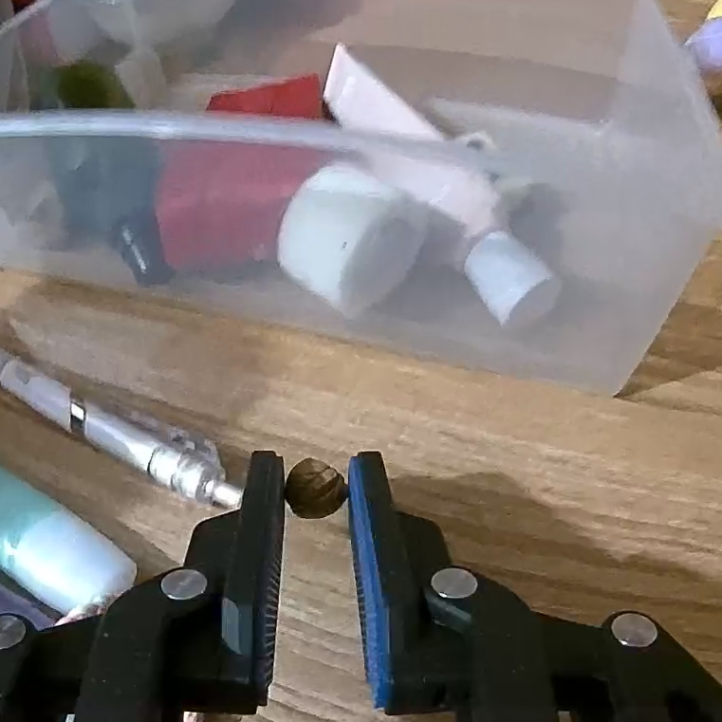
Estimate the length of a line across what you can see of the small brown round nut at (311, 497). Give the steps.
Physical size ≈ 1.3 cm
Edges: (301, 518), (328, 464)
Size in the image = √((328 - 301)² + (518 - 464)²) = 60 px
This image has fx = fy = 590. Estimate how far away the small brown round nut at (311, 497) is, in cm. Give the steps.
Depth = focal length · physical size / size in the image = 590 · 1.3 / 60 = 12.8 cm
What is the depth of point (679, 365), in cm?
15.5
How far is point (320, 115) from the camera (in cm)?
23.6
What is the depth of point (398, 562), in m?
0.082
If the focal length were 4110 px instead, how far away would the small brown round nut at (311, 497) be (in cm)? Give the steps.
Depth = focal length · physical size / size in the image = 4110 · 1.3 / 60 = 89.0 cm
